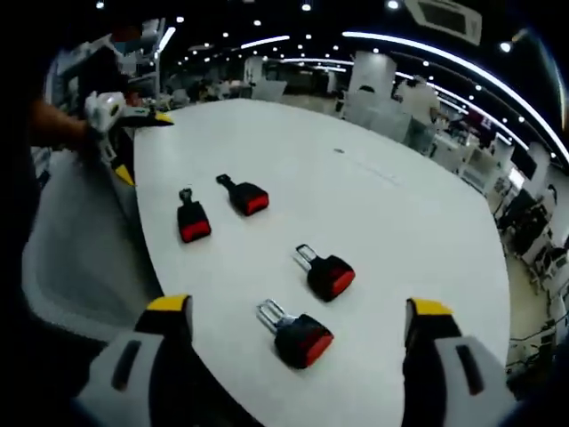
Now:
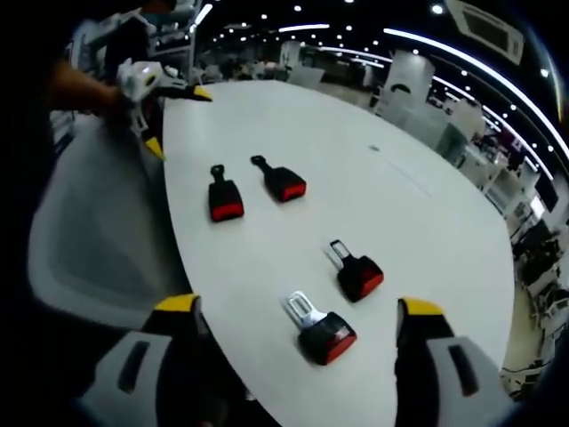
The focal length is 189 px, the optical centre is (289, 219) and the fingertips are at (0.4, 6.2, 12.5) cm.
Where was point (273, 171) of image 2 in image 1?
[236, 187]
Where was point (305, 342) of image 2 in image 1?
[281, 346]
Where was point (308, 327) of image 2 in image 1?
[283, 332]
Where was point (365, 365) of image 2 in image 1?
[346, 364]
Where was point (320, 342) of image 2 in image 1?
[297, 345]
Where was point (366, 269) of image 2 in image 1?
[335, 268]
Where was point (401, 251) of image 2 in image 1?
[372, 247]
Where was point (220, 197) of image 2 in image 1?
[188, 218]
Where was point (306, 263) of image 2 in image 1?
[274, 270]
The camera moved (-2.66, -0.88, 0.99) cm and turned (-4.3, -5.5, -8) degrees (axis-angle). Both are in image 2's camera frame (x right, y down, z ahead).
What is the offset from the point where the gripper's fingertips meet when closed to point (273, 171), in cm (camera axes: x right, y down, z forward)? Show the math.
Same point in image 1: (236, 187)
Lens distortion: too large to triangulate
Depth ~ 33.5 cm
Right of the camera ~ -3.0 cm
Down from the camera ~ -8.7 cm
From the fingertips = (right, down, depth) - fingertips = (-3.0, -8.7, 33.5) - (0.4, 6.2, 12.5) = (-3.4, -14.9, 21.0) cm
Between the fingers? no
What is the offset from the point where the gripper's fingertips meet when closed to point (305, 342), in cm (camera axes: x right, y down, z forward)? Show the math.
Same point in image 1: (281, 346)
Lens distortion: too large to triangulate
Depth ~ 16.3 cm
Right of the camera ~ 1.6 cm
Down from the camera ~ 12.5 cm
From the fingertips = (right, down, depth) - fingertips = (1.6, 12.5, 16.3) - (0.4, 6.2, 12.5) = (1.2, 6.3, 3.8) cm
Between the fingers? no
